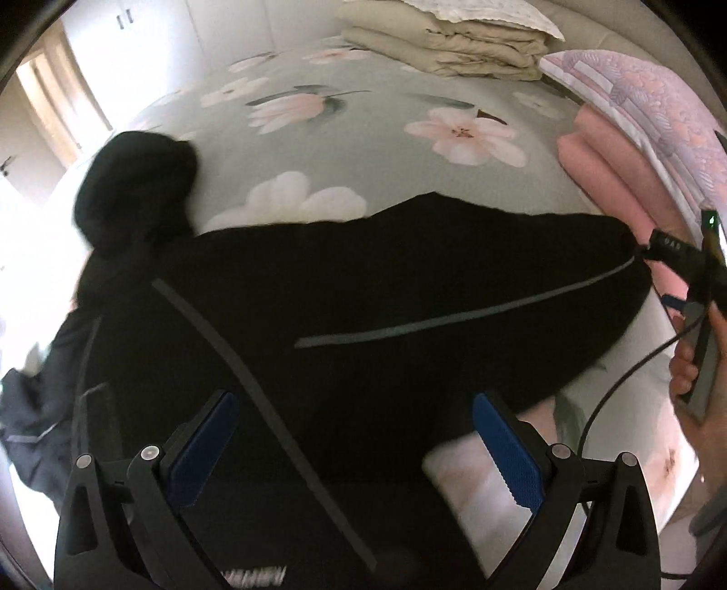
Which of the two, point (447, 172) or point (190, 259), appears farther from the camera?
point (447, 172)

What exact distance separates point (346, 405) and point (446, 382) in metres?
0.084

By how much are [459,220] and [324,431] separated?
0.251m

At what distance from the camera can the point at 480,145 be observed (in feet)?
1.243

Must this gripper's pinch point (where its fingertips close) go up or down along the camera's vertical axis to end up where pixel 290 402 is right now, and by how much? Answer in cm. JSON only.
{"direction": "down", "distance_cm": 4.3}

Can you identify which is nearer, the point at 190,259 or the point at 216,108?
the point at 190,259

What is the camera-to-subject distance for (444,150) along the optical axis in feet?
1.215

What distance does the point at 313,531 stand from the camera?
6.75 inches

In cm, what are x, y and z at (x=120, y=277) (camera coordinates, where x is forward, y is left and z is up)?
(26.0, 30.3, 4.0)

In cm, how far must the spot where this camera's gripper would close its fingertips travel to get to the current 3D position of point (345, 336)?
10.6

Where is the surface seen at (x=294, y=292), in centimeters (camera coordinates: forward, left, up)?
(25.5, 5.8, 1.5)

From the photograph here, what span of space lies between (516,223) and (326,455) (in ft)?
1.038

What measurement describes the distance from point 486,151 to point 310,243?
340 mm

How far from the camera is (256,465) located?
194 millimetres

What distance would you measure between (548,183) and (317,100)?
0.472 m

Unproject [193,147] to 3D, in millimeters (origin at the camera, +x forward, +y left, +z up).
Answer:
(323, 253, 250)

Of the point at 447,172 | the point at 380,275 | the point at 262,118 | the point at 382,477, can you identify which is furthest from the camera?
the point at 262,118

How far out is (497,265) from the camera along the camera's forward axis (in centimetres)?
25.6

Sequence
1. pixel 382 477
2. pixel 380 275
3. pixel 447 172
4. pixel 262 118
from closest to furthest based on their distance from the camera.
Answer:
pixel 382 477
pixel 380 275
pixel 447 172
pixel 262 118

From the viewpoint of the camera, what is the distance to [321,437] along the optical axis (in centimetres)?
20.4

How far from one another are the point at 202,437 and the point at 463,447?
0.214 metres

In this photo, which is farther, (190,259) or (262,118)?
(262,118)

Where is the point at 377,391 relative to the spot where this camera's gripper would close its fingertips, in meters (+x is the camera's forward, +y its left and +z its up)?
(0.086, -0.017, -0.032)

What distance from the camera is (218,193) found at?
1.153ft

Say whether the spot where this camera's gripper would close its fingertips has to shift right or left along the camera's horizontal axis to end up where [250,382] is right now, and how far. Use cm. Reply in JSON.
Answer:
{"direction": "left", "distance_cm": 9.2}

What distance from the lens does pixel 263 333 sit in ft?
0.782

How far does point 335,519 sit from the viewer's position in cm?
17.6
